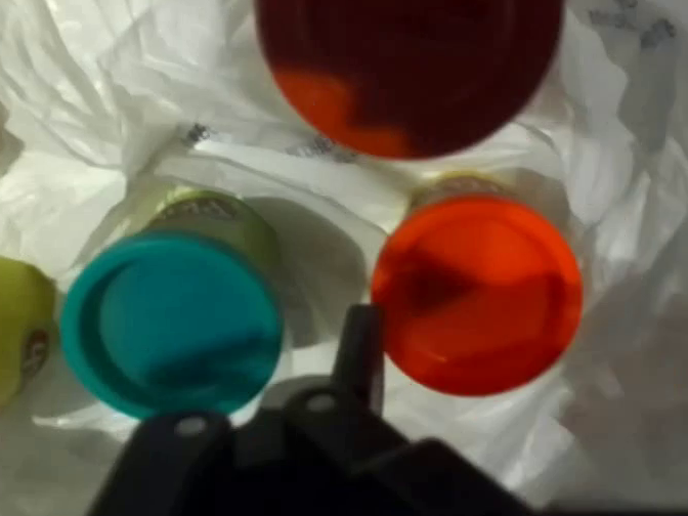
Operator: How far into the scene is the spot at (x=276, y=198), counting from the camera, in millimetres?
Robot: About 219 millimetres from the camera.
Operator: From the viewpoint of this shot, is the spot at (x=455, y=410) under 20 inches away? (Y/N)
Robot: Y
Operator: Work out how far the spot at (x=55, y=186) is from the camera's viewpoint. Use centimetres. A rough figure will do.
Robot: 23 centimetres, roughly.
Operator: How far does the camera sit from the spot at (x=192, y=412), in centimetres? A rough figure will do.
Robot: Roughly 11 centimetres.
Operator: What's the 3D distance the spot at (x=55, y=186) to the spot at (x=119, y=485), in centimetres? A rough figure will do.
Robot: Roughly 14 centimetres in a straight line.
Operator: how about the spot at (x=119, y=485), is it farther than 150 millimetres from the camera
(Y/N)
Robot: N
